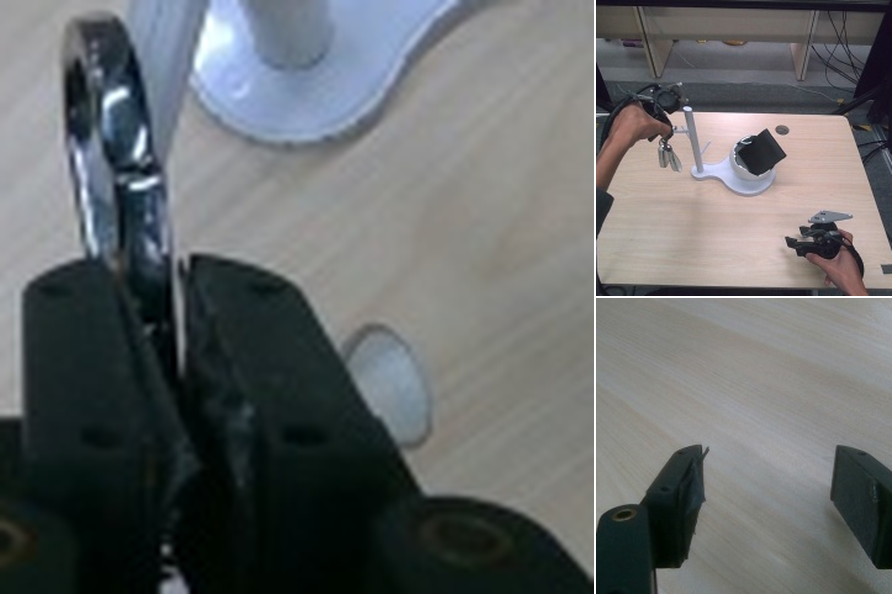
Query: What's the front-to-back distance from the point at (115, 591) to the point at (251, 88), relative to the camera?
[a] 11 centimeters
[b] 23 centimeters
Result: b
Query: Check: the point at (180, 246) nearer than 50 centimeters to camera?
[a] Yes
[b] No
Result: a
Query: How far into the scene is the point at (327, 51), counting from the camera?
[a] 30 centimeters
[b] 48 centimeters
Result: a
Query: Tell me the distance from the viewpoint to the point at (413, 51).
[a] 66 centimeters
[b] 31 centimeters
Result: b
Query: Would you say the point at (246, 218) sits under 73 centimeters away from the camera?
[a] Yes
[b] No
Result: a
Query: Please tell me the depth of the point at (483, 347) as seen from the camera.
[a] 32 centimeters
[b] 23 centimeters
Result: a
